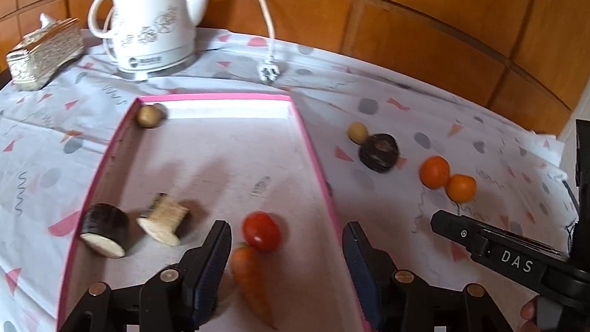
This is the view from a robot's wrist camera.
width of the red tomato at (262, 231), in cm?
2.5 cm

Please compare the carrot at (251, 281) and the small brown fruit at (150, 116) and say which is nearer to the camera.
the carrot

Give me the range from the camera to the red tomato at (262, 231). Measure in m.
0.166 m

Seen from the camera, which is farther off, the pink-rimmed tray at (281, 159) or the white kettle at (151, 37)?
the white kettle

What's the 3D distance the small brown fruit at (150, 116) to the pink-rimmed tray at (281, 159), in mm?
156 mm

